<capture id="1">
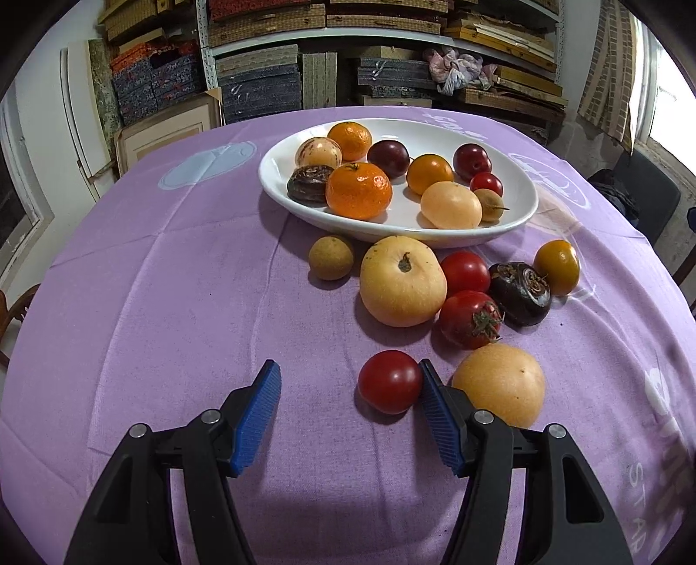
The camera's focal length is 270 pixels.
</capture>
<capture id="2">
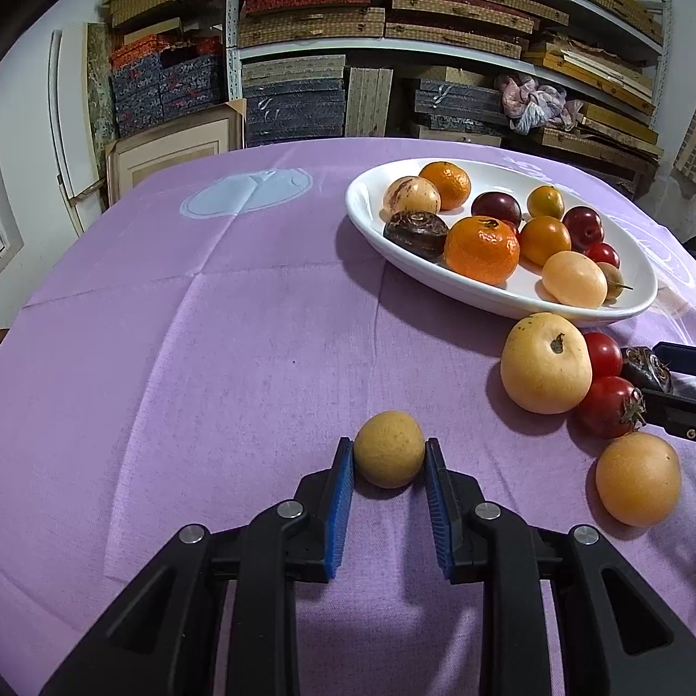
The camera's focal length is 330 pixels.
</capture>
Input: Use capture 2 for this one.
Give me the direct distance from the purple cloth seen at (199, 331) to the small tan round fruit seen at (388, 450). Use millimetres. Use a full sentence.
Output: The vector from the purple cloth seen at (199, 331) to the small tan round fruit seen at (388, 450) has a length of 135 mm.
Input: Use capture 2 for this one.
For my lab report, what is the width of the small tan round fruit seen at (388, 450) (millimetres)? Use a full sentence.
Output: The span of the small tan round fruit seen at (388, 450) from edge to edge is 25 mm.
